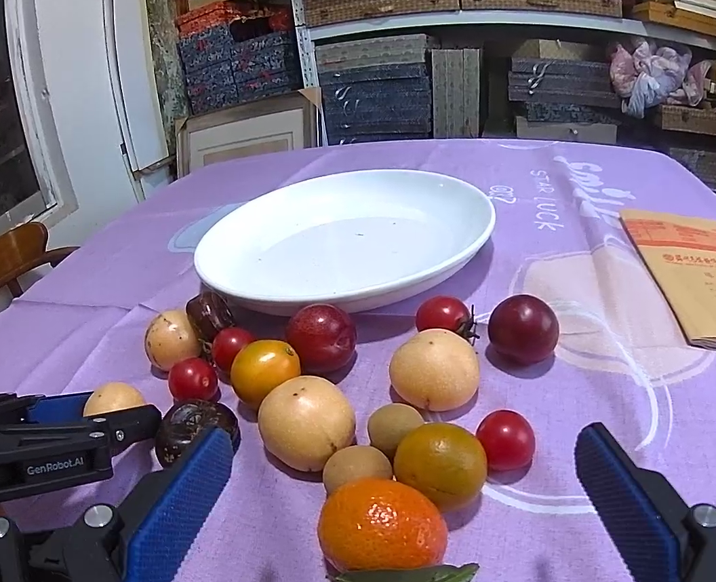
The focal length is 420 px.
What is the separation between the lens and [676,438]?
15.3 cm

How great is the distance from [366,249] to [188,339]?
16.6cm

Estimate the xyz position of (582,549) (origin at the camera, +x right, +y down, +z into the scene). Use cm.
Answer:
(8.7, 10.3, 12.5)

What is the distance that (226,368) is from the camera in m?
0.237

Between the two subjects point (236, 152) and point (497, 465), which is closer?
point (497, 465)

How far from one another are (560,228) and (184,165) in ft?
5.156

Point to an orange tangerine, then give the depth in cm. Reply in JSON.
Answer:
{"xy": [382, 524], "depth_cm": 11.7}

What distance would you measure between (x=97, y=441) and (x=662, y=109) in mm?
1423

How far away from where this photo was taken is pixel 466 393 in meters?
0.195

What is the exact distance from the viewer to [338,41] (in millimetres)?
1298

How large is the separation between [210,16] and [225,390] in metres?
1.745

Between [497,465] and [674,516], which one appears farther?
[497,465]

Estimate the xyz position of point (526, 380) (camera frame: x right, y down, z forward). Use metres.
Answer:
(0.091, 0.049, 0.210)

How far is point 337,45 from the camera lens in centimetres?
128.8

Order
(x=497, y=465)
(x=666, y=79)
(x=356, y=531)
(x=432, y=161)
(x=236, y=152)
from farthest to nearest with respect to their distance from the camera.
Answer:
(x=236, y=152)
(x=666, y=79)
(x=432, y=161)
(x=497, y=465)
(x=356, y=531)

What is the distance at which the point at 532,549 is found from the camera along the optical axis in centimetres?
13.1

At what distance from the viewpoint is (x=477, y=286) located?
29.4cm

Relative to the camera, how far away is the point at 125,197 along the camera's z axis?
1416 mm
